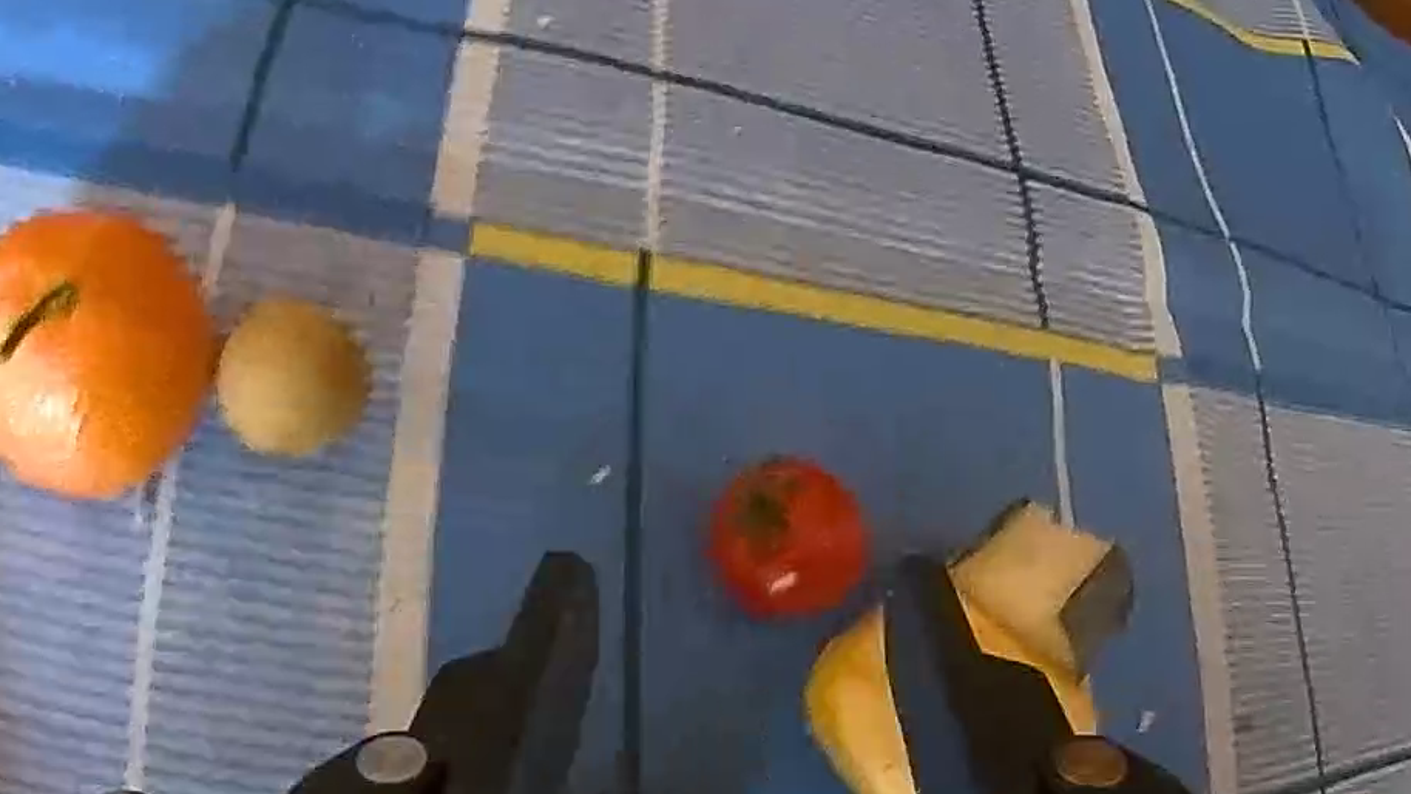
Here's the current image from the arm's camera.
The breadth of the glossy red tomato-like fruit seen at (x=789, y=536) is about 2.6 centimetres.
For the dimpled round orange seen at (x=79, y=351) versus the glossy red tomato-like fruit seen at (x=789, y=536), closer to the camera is the dimpled round orange.
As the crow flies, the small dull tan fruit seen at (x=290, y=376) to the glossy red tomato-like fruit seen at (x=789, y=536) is 8.0 centimetres.
